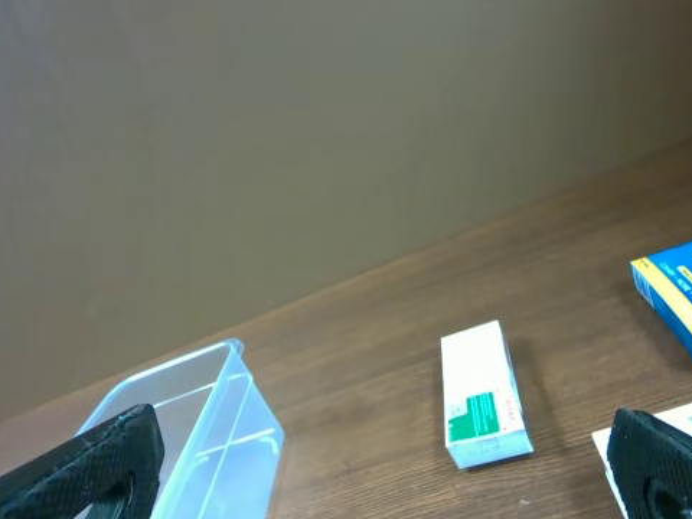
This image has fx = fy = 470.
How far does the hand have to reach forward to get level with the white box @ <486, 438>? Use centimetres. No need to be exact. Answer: 15
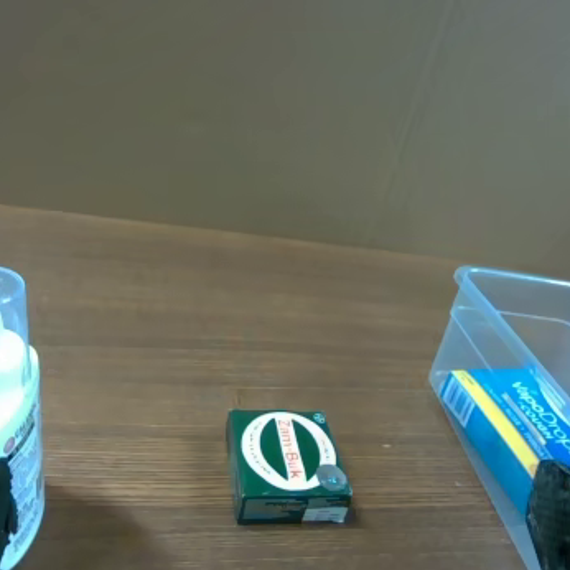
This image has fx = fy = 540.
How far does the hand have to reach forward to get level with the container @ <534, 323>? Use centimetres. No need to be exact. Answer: 30
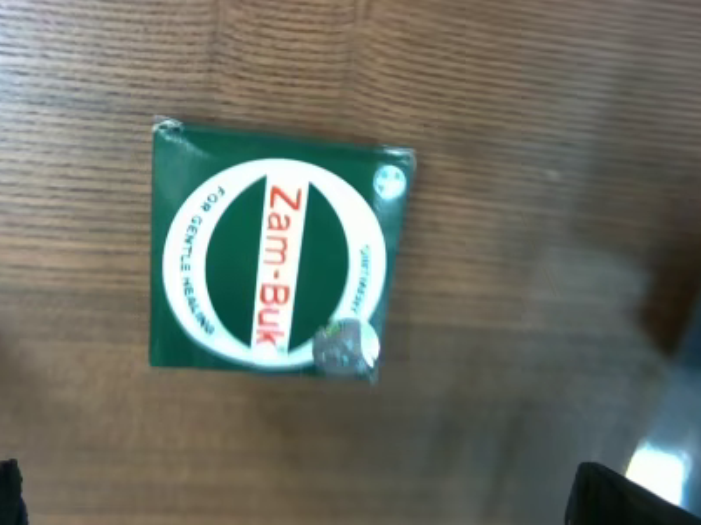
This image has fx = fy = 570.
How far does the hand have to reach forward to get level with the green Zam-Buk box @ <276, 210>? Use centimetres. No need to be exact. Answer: 6
